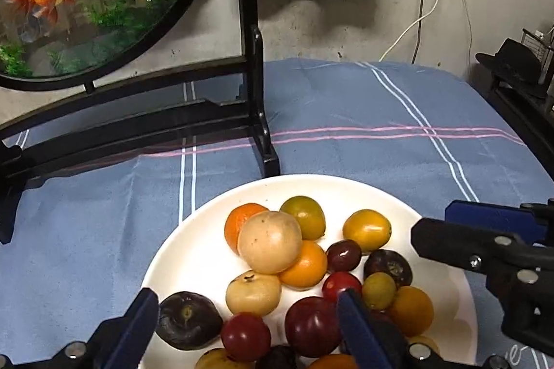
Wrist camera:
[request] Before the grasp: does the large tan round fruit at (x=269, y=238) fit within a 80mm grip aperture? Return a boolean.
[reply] True
